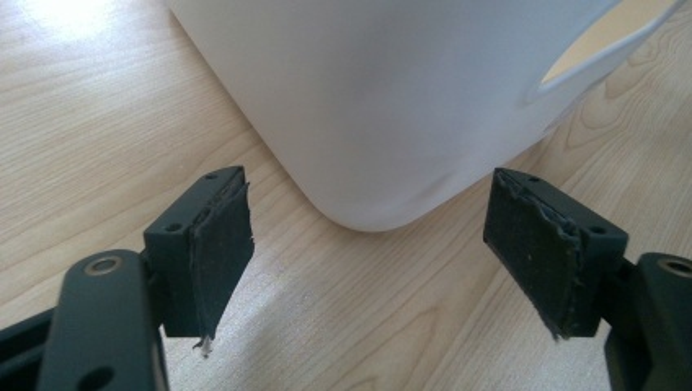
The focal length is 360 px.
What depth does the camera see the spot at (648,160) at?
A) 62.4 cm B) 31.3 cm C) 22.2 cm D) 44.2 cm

C

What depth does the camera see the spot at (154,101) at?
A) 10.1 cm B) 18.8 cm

B

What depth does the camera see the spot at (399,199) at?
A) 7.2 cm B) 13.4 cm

B

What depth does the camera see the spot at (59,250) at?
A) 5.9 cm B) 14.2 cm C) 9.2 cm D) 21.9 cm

B

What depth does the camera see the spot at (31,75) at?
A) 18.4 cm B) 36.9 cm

A

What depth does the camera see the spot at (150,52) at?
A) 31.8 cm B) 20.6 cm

B

